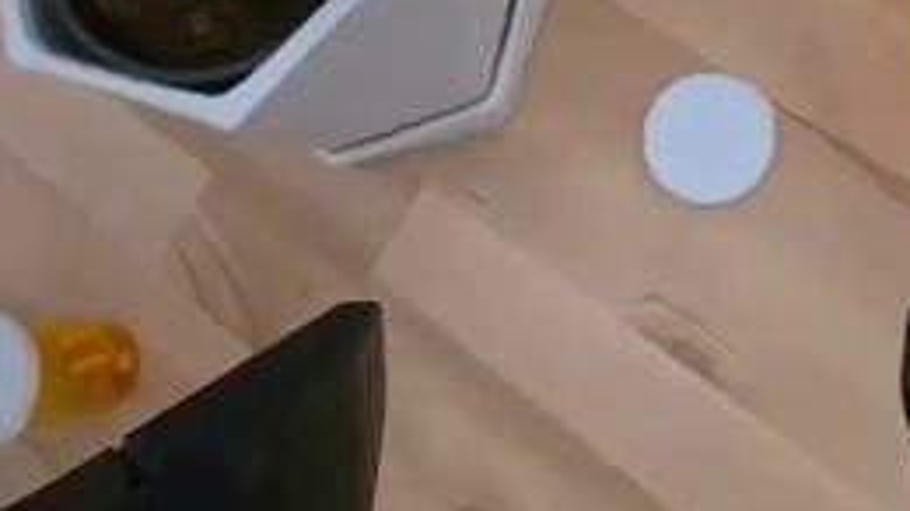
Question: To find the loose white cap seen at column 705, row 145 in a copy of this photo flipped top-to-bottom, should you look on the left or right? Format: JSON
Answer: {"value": "right"}

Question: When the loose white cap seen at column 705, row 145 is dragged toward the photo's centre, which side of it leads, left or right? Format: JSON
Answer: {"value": "left"}

